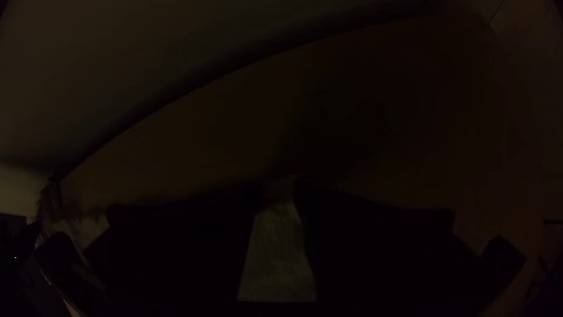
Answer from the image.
Depth to point <281, 30>, please. Tell me briefly. Answer: Point <281, 30> appears at a camera distance of 14.9 cm.
Please tell me the depth of point <356, 120> as seen from the camera. Tell me briefly. Answer: Looking through the camera, point <356, 120> is about 11.3 cm away.
depth of point <210, 95>
Tell me briefly. Answer: Point <210, 95> has a depth from the camera of 13.2 cm.
Depth of point <248, 122> from the viewer? Tell me briefly. Answer: From the lens, point <248, 122> is about 12.3 cm away.
